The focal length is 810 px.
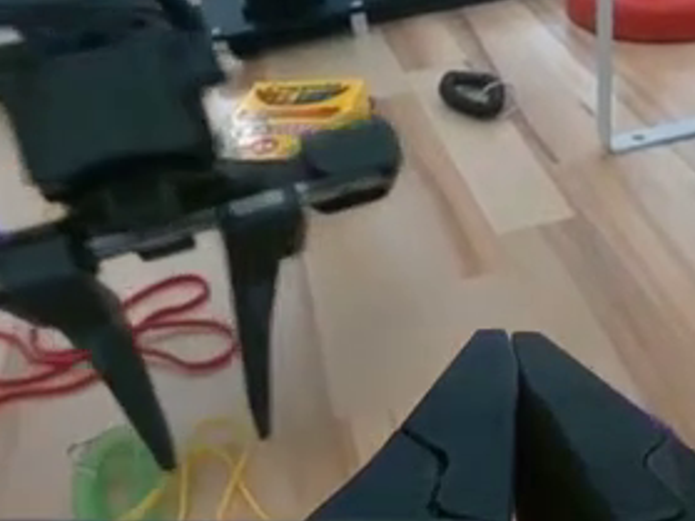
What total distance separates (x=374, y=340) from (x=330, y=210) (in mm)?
58

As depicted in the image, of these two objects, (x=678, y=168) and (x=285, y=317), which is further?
(x=678, y=168)

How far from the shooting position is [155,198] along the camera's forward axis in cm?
27.7

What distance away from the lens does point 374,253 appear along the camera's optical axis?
1.298 ft

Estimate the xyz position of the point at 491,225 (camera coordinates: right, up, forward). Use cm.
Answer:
(7.3, 1.7, 39.7)

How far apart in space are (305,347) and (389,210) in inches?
4.10

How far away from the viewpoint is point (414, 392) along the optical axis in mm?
319

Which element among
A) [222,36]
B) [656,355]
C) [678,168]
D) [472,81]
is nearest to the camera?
[656,355]

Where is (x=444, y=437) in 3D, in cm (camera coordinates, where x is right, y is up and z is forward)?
(0.9, -1.6, 7.4)

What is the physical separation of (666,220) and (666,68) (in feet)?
0.571

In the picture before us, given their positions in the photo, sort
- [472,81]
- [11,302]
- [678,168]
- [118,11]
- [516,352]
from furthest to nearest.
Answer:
[472,81], [678,168], [11,302], [118,11], [516,352]

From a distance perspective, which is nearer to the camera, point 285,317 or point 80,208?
point 80,208

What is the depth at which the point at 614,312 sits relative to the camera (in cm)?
33.3

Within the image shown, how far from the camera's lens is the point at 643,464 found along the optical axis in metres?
0.066

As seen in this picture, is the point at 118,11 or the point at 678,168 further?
the point at 678,168

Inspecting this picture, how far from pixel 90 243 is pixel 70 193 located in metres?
0.029

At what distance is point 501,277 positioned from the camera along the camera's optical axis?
364 mm

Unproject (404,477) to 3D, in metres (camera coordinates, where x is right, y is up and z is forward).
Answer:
(0.005, -0.018, 0.067)

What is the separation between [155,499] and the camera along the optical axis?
30.0 cm

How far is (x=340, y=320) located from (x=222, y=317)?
5.6 cm

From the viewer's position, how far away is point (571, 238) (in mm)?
378

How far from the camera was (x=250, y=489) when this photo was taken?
29.7 centimetres

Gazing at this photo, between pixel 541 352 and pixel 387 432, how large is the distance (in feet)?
0.708
